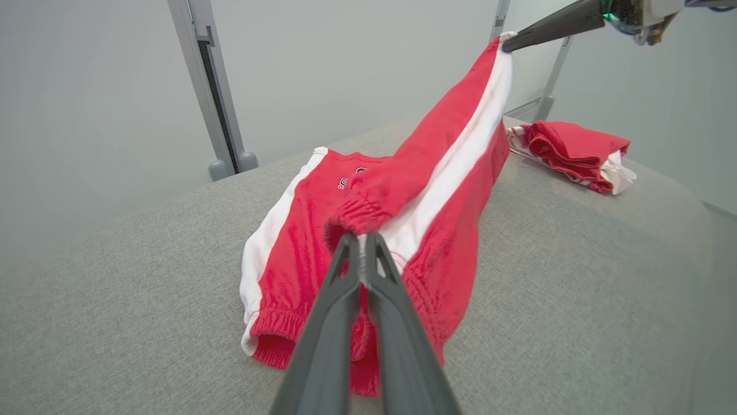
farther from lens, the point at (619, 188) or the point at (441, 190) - The point at (619, 188)
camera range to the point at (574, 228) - 30.0cm
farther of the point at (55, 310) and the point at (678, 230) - The point at (678, 230)
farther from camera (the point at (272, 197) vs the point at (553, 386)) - The point at (272, 197)
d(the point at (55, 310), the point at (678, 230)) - 61.8cm
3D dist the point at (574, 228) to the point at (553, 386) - 18.4cm
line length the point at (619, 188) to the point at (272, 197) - 43.3cm
